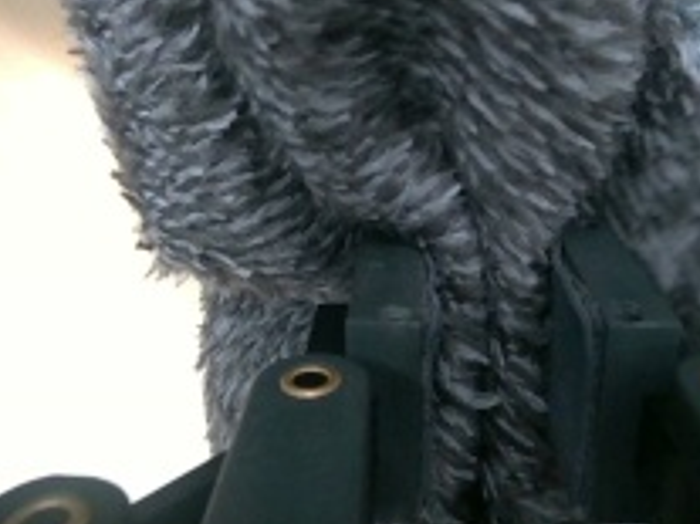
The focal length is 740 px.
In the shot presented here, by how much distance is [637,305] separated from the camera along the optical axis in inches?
2.83

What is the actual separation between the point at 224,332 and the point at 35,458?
8.3 centimetres

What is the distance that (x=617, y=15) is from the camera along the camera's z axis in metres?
0.074

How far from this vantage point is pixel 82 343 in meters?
0.165

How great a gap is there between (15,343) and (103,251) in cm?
2.6

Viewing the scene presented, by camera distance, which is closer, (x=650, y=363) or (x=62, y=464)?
(x=650, y=363)

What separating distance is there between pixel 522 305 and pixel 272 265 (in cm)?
3.1

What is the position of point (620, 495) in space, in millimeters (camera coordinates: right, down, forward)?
(28, 24, 76)

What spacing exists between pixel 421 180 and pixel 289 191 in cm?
1.6

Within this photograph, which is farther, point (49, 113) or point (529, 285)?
point (49, 113)

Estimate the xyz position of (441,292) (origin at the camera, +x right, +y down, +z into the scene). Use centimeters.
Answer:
(1.1, 0.4, 8.8)

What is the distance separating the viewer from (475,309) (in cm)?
8.8

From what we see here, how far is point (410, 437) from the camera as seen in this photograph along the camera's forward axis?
76 mm

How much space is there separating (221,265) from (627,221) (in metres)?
0.051

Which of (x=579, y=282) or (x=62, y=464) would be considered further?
(x=62, y=464)

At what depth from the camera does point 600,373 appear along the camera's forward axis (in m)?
0.072

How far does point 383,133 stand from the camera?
0.084m

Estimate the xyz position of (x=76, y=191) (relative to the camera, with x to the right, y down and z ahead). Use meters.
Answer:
(-0.062, -0.017, 0.173)

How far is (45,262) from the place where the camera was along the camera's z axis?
170mm

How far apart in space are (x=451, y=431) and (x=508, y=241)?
0.93 inches

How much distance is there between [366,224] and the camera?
9.0 cm
